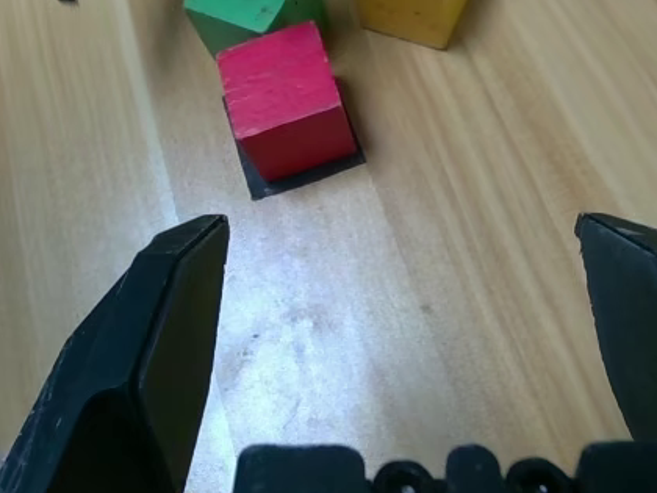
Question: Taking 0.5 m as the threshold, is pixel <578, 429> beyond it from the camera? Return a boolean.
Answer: false

